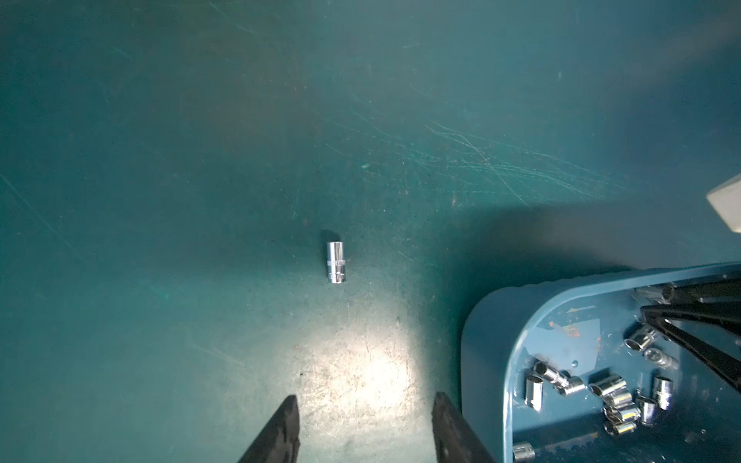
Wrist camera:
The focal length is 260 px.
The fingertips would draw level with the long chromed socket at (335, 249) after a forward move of 8 cm.
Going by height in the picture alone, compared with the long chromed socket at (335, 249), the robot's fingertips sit lower.
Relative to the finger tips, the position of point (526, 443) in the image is lower.
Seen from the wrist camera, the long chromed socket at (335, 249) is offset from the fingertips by 2 cm to the left.
